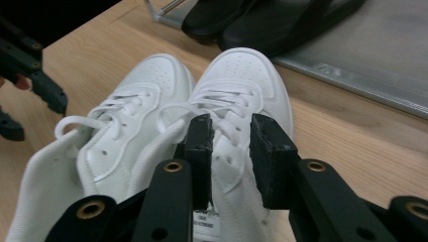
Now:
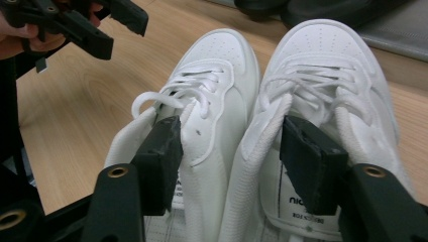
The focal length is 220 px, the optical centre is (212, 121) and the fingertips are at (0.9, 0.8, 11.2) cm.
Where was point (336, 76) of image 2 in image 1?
[233, 100]
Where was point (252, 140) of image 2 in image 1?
[138, 160]
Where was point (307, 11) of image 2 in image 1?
[239, 38]
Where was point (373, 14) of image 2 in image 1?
[290, 43]
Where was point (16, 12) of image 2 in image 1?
out of view
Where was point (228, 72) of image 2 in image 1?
[154, 95]
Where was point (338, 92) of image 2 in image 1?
[226, 116]
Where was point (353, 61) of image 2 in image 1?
[255, 86]
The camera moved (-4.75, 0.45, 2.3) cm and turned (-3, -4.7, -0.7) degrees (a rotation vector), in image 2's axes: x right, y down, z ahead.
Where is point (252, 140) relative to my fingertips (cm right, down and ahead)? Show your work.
Match in image 1: (138, 160)
Lens distortion: small
With the camera's turn undone = (138, 160) rotated by (3, 4.7, 0.7) degrees = (158, 147)
Parallax in x = 158 - 252 = -94 px
Pixels from centre = 158 - 212 = -54 px
Depth = (focal length · move right - pixels from centre · move ahead) / parallax = (220 · (-4.75) - (-54) · 2.3) / (-94) = (-1045 - (-124.2)) / (-94) = -920.8 / (-94) = 9.8 cm
Right of the camera = (x - centre x) · depth / focal length = (252 - 212) · 9.8 / 220 = 1.8 cm
Down from the camera = (y - centre y) · depth / focal length = (140 - 121) · 9.8 / 220 = 0.8 cm
Offset = (right, down, depth) - fingertips = (1.8, 0.8, 9.8) - (0.9, 0.8, 11.2) = (0.9, 0.0, -1.4) cm
Would closing now pinch that exact spot? yes
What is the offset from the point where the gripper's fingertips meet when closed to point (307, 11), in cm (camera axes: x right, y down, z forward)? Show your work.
Match in image 1: (239, 38)
Lens distortion: small
With the camera's turn undone = (239, 38) rotated by (3, 4.7, 0.7) degrees = (259, 24)
Parallax in x = 259 - 307 = -48 px
Pixels from centre = 259 - 212 = 47 px
Depth = (focal length · move right - pixels from centre · move ahead) / parallax = (220 · (-4.75) - 47 · 2.3) / (-48) = (-1045 - 108.1) / (-48) = -1153.1 / (-48) = 24.0 cm
Right of the camera = (x - centre x) · depth / focal length = (307 - 212) · 24.0 / 220 = 10.4 cm
Down from the camera = (y - centre y) · depth / focal length = (11 - 121) · 24.0 / 220 = -12.0 cm
Offset = (right, down, depth) - fingertips = (10.4, -12.0, 24.0) - (0.9, 0.8, 11.2) = (9.5, -12.8, 12.8) cm
Would closing now pinch that exact spot? no
